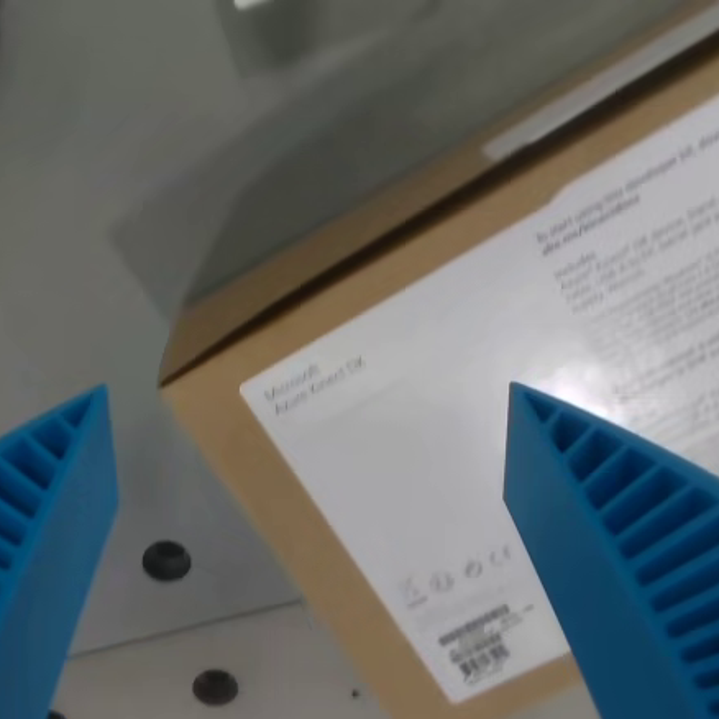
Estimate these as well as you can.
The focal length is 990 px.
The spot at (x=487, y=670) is 6.3 cm above the table.
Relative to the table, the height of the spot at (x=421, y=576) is 6.3 cm.
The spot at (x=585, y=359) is 6.2 cm above the table.
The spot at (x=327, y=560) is 6.3 cm above the table.
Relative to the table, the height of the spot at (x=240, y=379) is 6.2 cm.
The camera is 31.1 cm above the table.
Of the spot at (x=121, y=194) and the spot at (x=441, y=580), the spot at (x=441, y=580) is higher.
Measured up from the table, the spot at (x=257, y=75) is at 0.0 cm.
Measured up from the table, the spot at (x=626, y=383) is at 6.2 cm.
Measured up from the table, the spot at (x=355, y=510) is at 6.2 cm.
